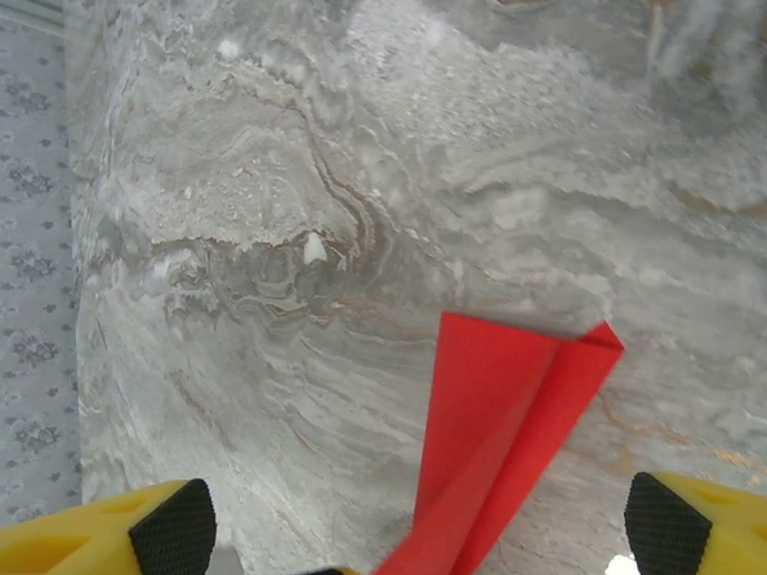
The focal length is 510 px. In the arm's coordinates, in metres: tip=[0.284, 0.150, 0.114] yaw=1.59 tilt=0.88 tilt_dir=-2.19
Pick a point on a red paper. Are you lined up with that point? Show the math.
Red paper: pixel (513, 389)
Going straight down, the gripper lands at: (632, 420)
Gap right in the image: about -0.045 m
Gap up in the image: about 0.008 m
Image right, in the arm's axes = (cos(yaw), sin(yaw)) = (cos(1.59), sin(1.59)) = (-0.019, 1.000)
Image up, in the arm's axes = (-sin(yaw), cos(yaw)) = (-1.000, -0.019)
Move = gap right * image right + gap up * image up = -0.045 * (-0.019, 1.000) + 0.008 * (-1.000, -0.019) = (-0.007, -0.045) m
Goal = tip + move = (0.284, 0.150) + (-0.007, -0.045) = (0.277, 0.105) m
Distance to move = sqrt((-0.007)^2 + (-0.045)^2) = 0.046 m
Lined up (within 0.02 m)? 0.046 >= 0.02, so no
